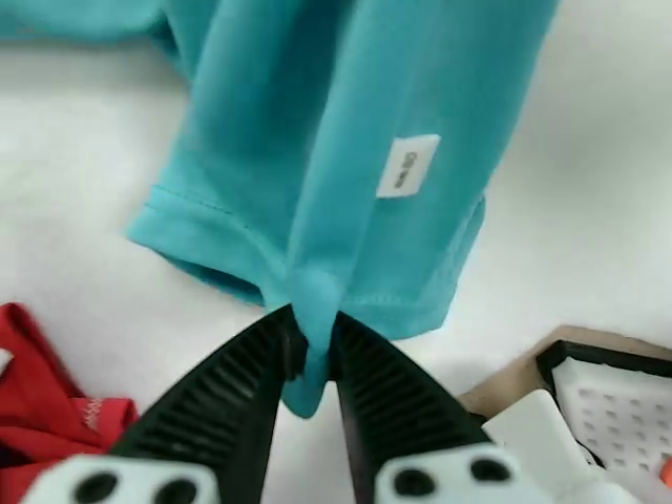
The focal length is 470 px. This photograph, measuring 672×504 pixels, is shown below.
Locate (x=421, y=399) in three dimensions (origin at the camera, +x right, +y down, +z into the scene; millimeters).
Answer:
(17, 29, 94)

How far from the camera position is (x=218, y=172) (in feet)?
0.575

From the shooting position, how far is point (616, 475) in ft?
0.681

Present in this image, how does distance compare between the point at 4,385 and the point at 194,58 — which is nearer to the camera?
the point at 194,58

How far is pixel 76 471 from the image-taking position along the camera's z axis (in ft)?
0.236

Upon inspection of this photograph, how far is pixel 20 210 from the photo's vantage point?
0.197 meters

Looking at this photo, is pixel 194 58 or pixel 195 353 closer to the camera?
pixel 194 58

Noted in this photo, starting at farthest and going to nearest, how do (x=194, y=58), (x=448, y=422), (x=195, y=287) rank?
1. (x=195, y=287)
2. (x=194, y=58)
3. (x=448, y=422)

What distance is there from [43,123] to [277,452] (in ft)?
0.585

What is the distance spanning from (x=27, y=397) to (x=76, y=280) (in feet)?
0.189

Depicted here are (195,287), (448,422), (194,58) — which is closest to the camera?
(448,422)

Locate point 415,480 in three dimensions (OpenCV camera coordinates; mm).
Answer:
(13, 36, 75)

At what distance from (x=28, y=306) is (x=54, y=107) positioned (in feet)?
0.295

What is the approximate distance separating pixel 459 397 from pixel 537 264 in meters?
0.072

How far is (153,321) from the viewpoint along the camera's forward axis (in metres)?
0.212

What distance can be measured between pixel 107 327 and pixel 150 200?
0.224ft

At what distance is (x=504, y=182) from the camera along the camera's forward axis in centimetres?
18.3

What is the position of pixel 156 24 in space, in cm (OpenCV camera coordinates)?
(-6.2, -7.9, 16.5)

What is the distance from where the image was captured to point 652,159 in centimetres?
17.7

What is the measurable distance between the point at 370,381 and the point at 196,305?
12.7 centimetres

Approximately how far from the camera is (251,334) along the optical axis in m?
0.116

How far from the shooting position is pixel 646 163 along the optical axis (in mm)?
177
